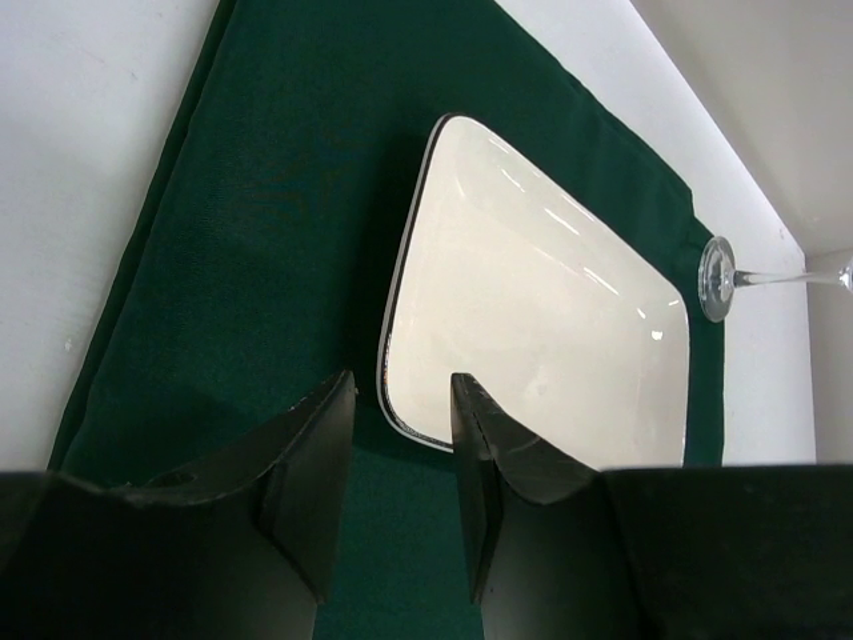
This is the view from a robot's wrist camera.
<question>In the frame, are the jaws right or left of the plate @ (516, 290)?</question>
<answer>Left.</answer>
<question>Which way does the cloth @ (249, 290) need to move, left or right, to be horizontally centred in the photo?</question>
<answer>Right.</answer>
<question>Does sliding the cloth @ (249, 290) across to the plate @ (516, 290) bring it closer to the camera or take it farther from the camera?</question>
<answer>Farther.</answer>
